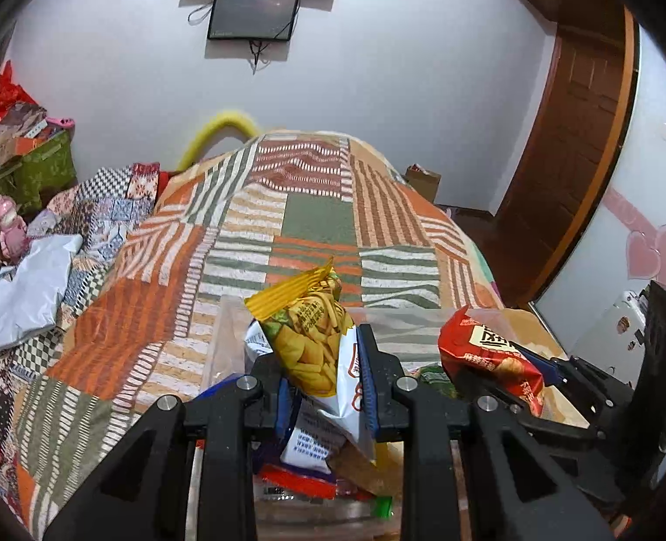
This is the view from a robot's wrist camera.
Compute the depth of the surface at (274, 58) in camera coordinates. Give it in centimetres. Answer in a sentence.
Looking through the camera, the surface at (274, 58) is about 99.3 cm away.
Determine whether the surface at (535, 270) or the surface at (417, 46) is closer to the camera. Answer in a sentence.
Comparing how far the surface at (535, 270) and the surface at (417, 46) are from the camera, the nearer is the surface at (417, 46).
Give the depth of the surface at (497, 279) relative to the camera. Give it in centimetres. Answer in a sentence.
The surface at (497, 279) sits 151.5 cm from the camera.
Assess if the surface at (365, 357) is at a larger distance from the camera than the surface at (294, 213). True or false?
False
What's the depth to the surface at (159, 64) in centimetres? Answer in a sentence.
Along the camera's viewing axis, the surface at (159, 64) is 81.0 cm out.
